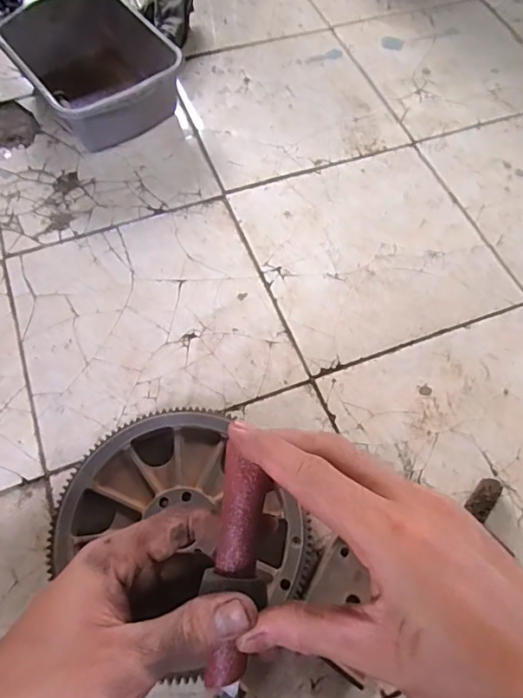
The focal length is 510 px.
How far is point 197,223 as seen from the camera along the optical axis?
924 mm

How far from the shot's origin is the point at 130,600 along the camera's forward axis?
0.725ft

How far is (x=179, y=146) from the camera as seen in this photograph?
3.265 ft

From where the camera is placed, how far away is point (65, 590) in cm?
21.3

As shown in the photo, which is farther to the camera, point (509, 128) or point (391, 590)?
point (509, 128)

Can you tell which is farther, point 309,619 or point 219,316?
point 219,316

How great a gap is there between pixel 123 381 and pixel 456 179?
2.359 feet

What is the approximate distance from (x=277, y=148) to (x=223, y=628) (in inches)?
37.39

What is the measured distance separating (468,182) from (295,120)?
1.181 ft

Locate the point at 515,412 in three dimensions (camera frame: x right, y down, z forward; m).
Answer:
(0.380, 0.095, 0.763)

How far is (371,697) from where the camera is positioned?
58.3 cm

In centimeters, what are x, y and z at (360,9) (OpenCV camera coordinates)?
(23.4, -80.3, 122.2)

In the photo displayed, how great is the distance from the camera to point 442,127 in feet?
3.43

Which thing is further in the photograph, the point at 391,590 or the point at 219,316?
the point at 219,316

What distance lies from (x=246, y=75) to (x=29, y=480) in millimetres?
909

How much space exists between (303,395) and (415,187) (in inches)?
18.89

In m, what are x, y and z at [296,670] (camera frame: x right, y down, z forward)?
(0.041, 0.379, 0.596)

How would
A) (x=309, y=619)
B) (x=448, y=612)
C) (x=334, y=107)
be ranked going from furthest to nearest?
1. (x=334, y=107)
2. (x=309, y=619)
3. (x=448, y=612)

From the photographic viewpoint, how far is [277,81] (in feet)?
3.57

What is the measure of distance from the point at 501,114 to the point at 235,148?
0.56 m

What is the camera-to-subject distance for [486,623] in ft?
0.56

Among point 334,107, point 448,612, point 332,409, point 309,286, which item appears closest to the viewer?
point 448,612

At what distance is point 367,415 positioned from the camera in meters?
0.76
